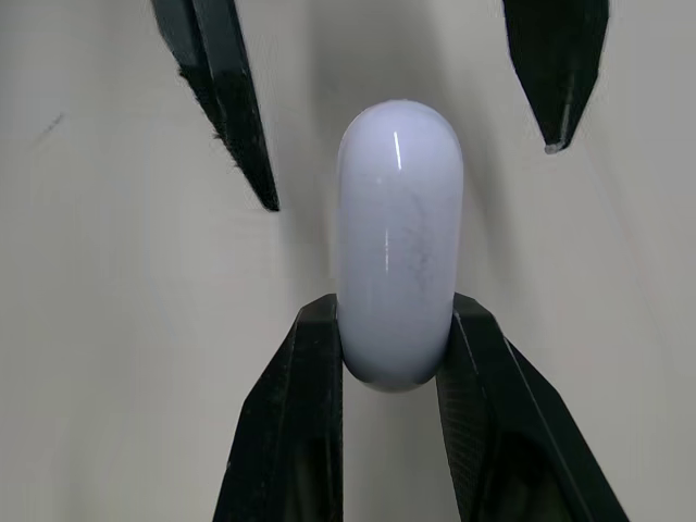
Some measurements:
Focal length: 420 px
How much jaw opening does the white earbud at pixel 399,154 require? Use cm. Number only.
Answer:
2
What's the real length of the white earbud at pixel 399,154, longest dimension? Use cm. Number only.
Answer:
5
